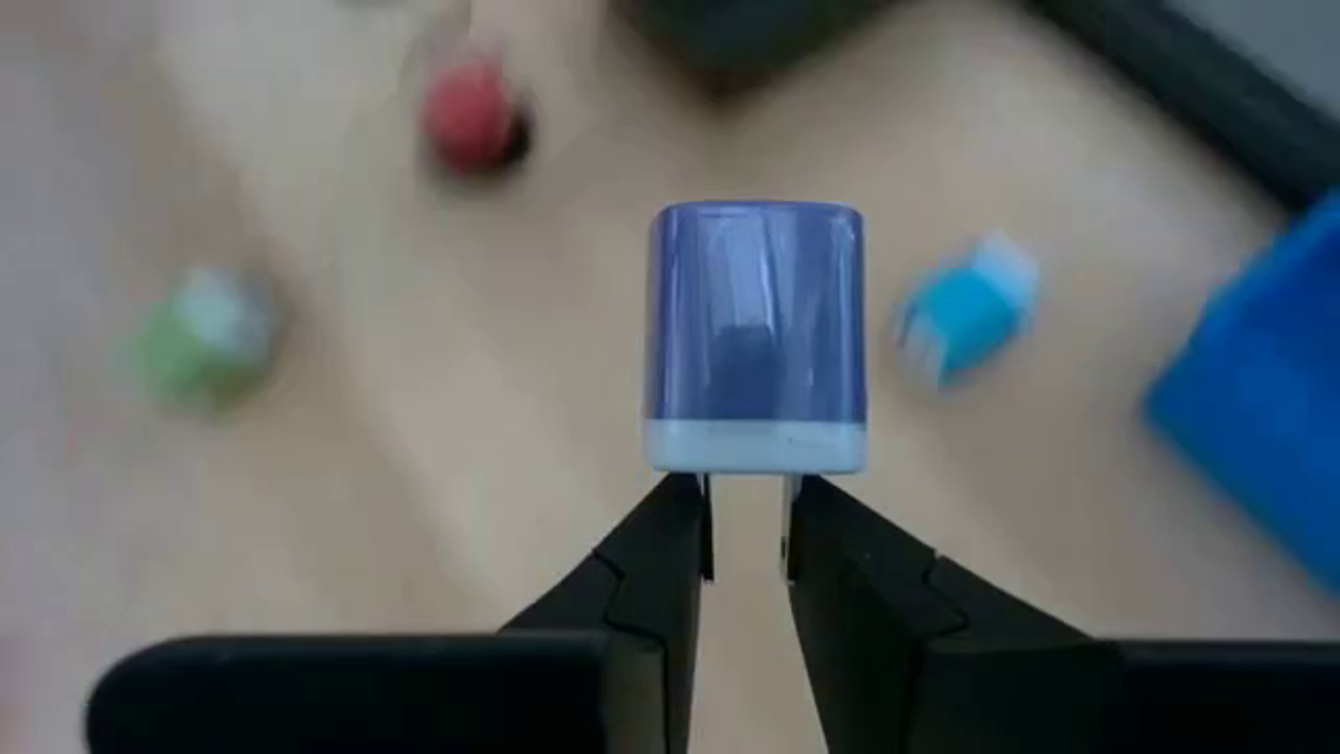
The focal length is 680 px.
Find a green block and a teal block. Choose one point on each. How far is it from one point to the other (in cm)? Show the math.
Green block: at (199, 331), depth ≈ 21.2 cm
Teal block: at (970, 308), depth ≈ 20.4 cm
Offset in the image plane ≈ 23.9 cm
Depth offset = 21.2 - 20.4 = 0.8 cm
Distance = √(offset in the image plane² + depth offset²) = √(23.9² + 0.8²) = 23.9 cm
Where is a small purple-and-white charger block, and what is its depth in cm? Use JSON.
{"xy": [756, 334], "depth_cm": 8.2}
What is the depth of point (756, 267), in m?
0.082
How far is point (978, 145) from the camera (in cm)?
25.6
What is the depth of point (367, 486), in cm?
22.3
